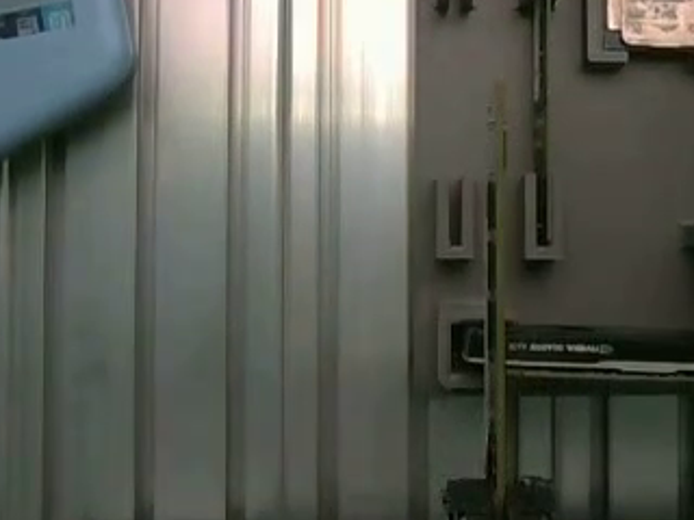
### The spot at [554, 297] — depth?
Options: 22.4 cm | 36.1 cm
36.1 cm

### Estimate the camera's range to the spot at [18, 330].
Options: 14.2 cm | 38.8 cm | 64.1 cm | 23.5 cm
38.8 cm

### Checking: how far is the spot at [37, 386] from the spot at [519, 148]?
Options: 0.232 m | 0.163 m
0.232 m

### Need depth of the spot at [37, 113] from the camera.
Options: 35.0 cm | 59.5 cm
35.0 cm

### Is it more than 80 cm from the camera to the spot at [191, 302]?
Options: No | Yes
No

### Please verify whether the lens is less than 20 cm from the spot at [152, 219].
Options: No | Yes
No

